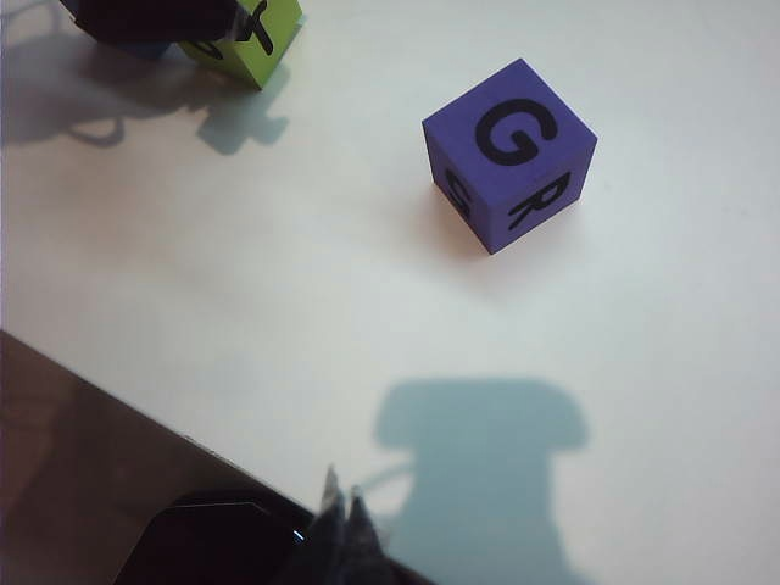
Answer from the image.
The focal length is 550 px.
1. Please say distance from gripper finger tip until the purple block at (x=510, y=151).
a. 30.8cm
b. 16.3cm
c. 110.3cm
d. 58.3cm
b.
